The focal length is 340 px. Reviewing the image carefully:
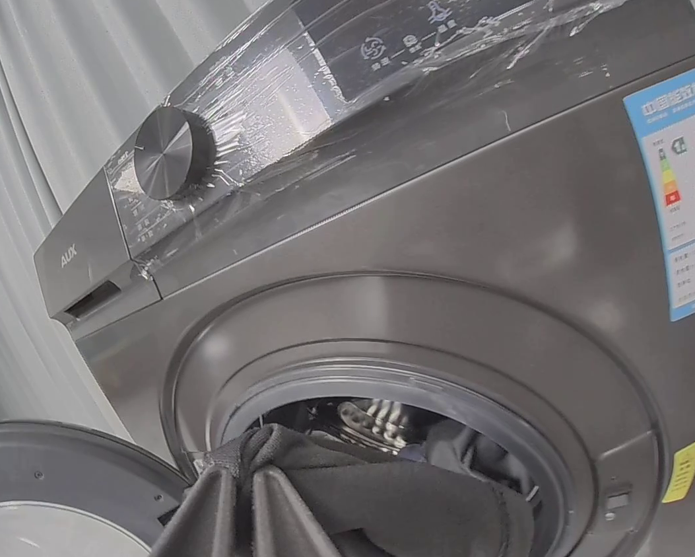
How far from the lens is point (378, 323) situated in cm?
21.4

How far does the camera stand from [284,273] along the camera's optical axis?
0.206 m

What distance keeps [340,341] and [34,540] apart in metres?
0.384

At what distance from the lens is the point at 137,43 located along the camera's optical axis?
67.3 cm

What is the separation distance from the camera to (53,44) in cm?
70.4

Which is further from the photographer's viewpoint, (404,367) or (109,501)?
(109,501)

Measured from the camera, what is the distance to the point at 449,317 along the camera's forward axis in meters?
0.199

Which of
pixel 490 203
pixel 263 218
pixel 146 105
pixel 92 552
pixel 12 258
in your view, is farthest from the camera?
pixel 12 258

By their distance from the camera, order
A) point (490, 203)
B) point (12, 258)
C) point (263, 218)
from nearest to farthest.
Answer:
point (490, 203) → point (263, 218) → point (12, 258)

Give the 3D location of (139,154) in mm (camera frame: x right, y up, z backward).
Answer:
(-132, 85, -190)

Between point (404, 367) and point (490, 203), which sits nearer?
point (490, 203)

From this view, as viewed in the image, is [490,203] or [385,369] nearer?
[490,203]

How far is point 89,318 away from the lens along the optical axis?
291 mm

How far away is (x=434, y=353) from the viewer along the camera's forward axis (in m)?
0.213

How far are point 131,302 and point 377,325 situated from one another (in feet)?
0.678

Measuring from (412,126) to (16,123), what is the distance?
151.8cm

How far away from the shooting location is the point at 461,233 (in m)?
0.173

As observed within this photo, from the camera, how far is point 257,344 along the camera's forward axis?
249 mm

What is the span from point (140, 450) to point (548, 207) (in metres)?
0.403

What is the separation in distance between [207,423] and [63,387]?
1.705 m

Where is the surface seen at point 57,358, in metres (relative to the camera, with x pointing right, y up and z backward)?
(-1.380, -0.407, -1.247)

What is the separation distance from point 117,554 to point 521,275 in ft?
1.455

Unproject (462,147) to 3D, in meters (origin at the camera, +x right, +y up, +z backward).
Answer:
(0.055, 0.059, -0.158)
